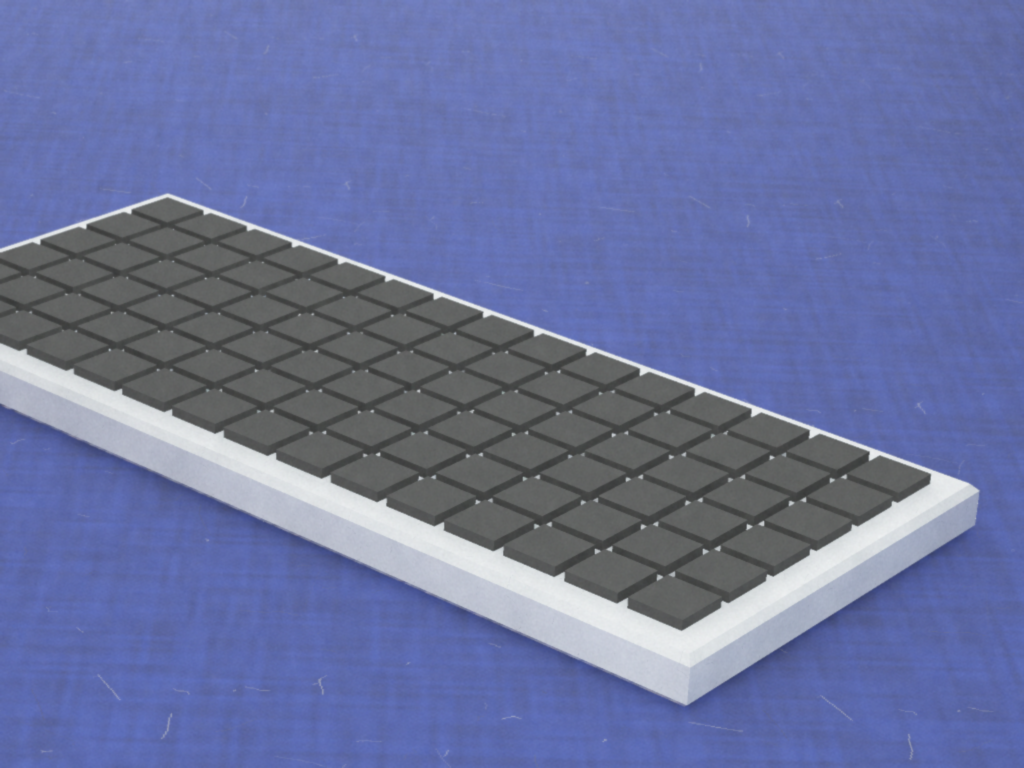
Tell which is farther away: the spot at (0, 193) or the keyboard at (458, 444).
spot at (0, 193)
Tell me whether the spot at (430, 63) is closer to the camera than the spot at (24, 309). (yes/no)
no
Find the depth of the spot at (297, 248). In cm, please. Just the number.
86.9
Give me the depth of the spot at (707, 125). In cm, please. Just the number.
105.0
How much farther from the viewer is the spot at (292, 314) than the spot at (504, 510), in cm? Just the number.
11.0
